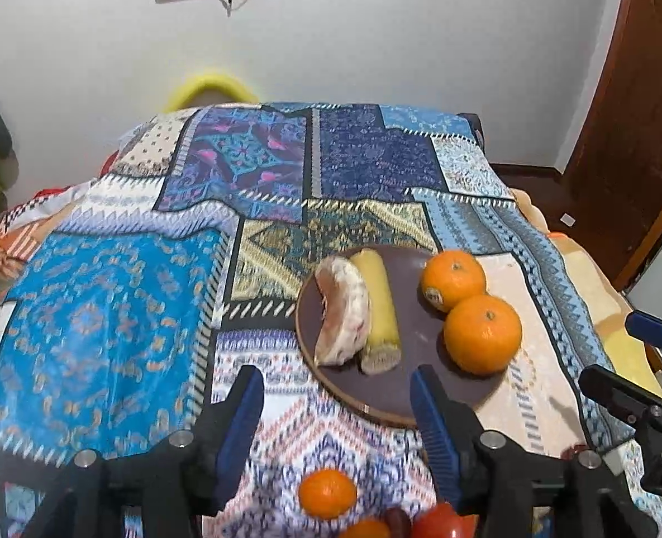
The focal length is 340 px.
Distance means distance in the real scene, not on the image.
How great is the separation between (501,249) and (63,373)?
490mm

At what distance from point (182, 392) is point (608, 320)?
483 millimetres

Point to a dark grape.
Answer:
(396, 520)

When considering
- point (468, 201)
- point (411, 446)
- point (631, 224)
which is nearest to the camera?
point (411, 446)

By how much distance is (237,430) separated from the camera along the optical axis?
8.5 centimetres

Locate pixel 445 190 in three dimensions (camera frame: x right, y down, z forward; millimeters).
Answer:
(174, -122, 496)

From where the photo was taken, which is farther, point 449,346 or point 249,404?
point 449,346

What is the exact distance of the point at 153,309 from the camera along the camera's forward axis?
0.28 metres

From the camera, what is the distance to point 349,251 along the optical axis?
35.1cm

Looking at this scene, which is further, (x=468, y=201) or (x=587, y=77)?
(x=587, y=77)

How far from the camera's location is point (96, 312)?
9.65 inches

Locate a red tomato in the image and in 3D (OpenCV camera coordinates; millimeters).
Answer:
(442, 535), at (65, 156, 149)

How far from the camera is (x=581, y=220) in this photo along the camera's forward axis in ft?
5.38

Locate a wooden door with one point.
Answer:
(657,92)

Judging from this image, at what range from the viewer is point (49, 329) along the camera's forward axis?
21.9 cm

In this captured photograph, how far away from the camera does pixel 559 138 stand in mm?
1757

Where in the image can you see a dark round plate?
[410, 389]

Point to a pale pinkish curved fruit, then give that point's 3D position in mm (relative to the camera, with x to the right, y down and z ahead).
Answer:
[341,316], at (7, 35, 249)

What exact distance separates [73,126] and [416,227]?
132.8 cm

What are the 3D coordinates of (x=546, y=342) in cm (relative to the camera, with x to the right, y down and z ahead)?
(22.7, 7.5, 30.5)

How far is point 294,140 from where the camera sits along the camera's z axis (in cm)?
52.4

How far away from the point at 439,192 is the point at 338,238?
0.649 feet
